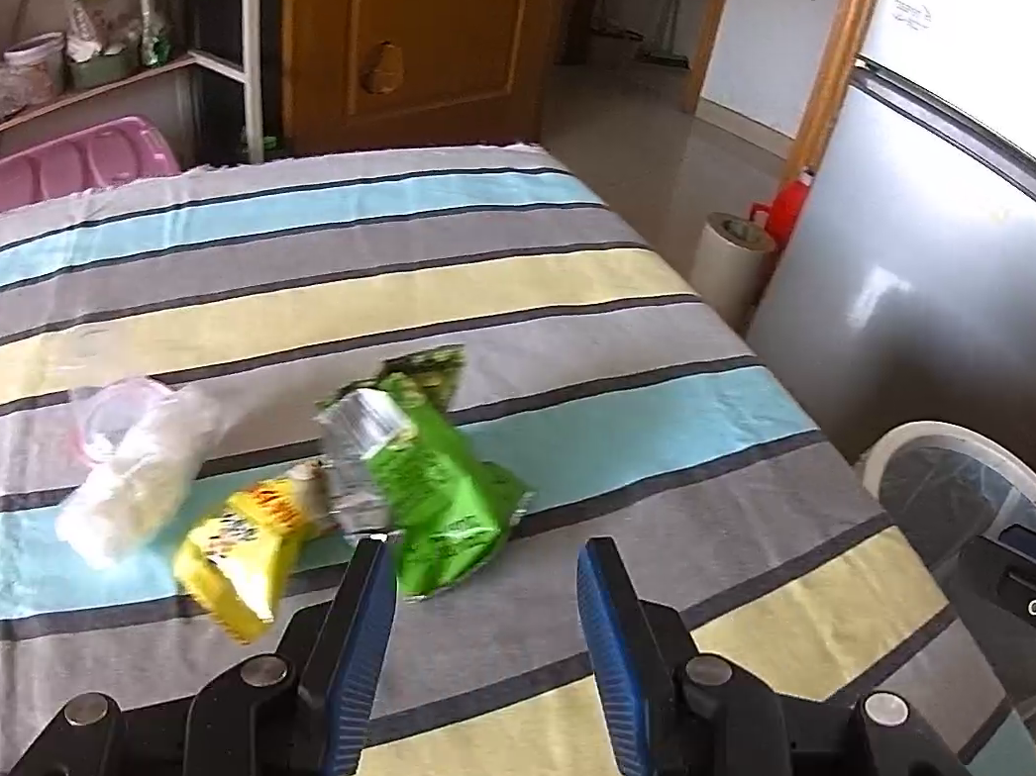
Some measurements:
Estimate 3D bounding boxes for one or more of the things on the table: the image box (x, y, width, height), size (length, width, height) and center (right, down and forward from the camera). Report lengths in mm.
1. yellow snack wrapper: [172, 463, 154, 179], [48, 35, 24], [-74, 48, 163] mm
2. clear plastic bag: [55, 385, 170, 184], [68, 28, 25], [-118, 32, 169] mm
3. green snack bag: [324, 373, 204, 224], [49, 48, 45], [-23, 28, 180] mm

